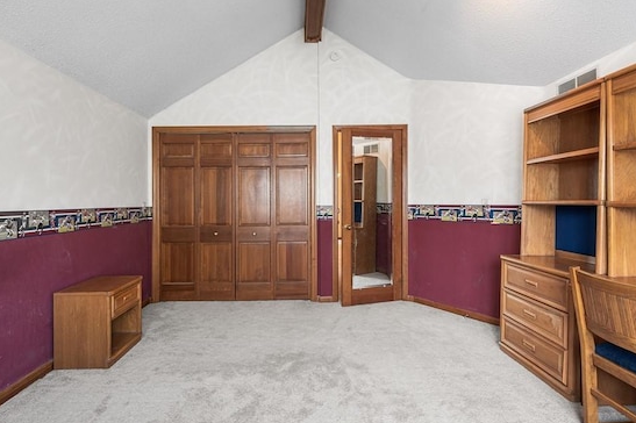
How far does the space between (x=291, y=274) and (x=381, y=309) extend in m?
1.18

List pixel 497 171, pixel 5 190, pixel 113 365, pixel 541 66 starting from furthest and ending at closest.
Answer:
pixel 497 171, pixel 541 66, pixel 113 365, pixel 5 190

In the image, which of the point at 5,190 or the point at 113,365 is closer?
the point at 5,190

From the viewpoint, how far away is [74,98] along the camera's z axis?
9.38 feet

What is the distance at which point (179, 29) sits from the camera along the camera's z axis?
307 centimetres

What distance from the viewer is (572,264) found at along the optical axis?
104 inches

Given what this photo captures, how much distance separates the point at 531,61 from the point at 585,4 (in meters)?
0.75

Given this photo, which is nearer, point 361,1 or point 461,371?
point 461,371

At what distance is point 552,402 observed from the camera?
7.41 feet

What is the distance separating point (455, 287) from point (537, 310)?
1470mm

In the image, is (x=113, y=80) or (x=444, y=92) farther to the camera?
(x=444, y=92)

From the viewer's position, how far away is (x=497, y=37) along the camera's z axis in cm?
300

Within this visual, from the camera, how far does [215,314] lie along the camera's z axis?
388cm

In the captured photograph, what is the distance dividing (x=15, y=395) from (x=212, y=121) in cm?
320

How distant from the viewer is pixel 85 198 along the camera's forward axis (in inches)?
119

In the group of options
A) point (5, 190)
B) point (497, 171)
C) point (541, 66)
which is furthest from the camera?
point (497, 171)

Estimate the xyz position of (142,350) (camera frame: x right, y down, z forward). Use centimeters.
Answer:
(-148, 117, 290)

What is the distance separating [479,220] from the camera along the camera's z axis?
3.82 m

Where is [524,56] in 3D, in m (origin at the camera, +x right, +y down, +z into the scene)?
(1.78, -1.34, 3.07)

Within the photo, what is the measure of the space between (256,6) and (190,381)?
133 inches

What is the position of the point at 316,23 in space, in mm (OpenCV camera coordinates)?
(-19, -2088, 3833)

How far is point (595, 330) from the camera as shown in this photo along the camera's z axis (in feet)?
5.98

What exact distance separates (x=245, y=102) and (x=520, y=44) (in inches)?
116
